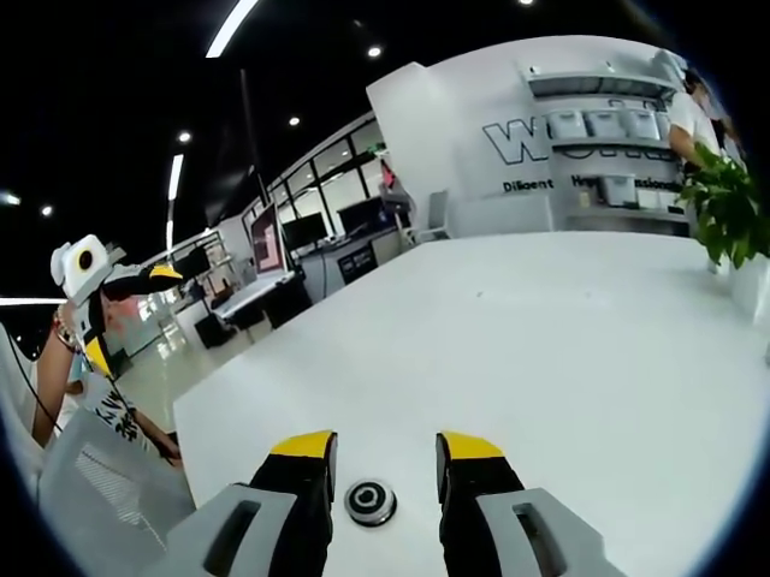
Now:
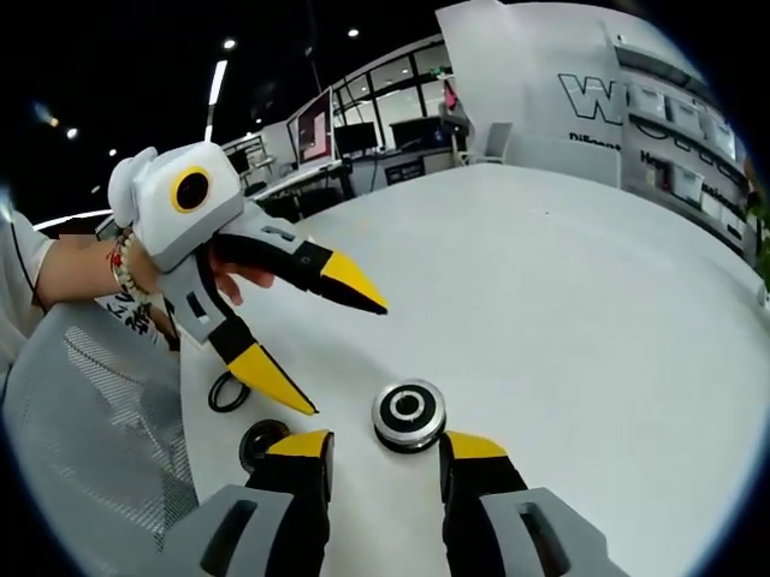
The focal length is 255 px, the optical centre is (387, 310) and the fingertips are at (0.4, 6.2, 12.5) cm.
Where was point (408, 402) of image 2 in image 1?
[367, 495]
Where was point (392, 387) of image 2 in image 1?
[356, 485]
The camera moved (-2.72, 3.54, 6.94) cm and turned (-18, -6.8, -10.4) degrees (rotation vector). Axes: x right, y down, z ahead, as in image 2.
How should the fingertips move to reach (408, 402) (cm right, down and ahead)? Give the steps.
In image 1: (367, 495)
Lens distortion: too large to triangulate
Estimated depth ≈ 13.6 cm
Right of the camera ≈ 1.2 cm
Down from the camera ≈ 5.2 cm
From the fingertips = (right, down, depth) - fingertips = (1.2, 5.2, 13.6) - (0.4, 6.2, 12.5) = (0.8, -1.0, 1.1) cm
Between the fingers? maybe
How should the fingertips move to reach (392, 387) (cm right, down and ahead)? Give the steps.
In image 1: (356, 485)
Lens distortion: too large to triangulate
Estimated depth ≈ 14.7 cm
Right of the camera ≈ 0.3 cm
Down from the camera ≈ 4.6 cm
From the fingertips = (right, down, depth) - fingertips = (0.3, 4.6, 14.7) - (0.4, 6.2, 12.5) = (-0.1, -1.6, 2.2) cm
Between the fingers? no
